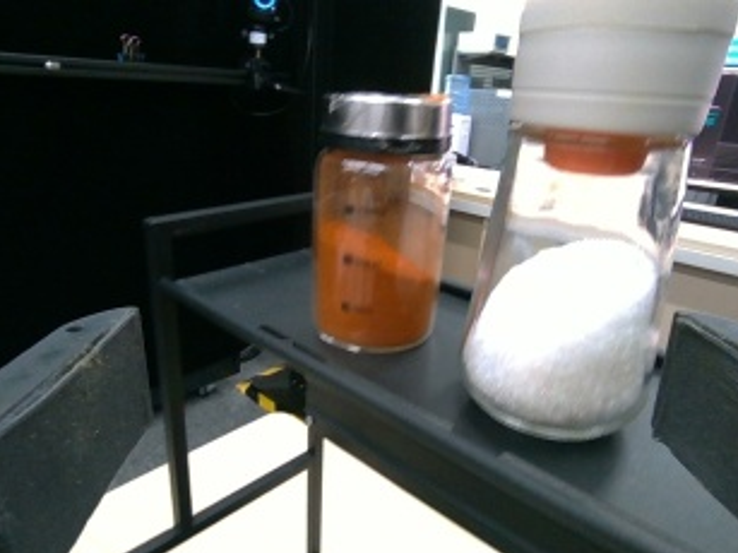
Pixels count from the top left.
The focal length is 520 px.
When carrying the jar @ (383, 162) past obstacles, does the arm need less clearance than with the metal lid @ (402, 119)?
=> no
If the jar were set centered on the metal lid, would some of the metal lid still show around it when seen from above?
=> no
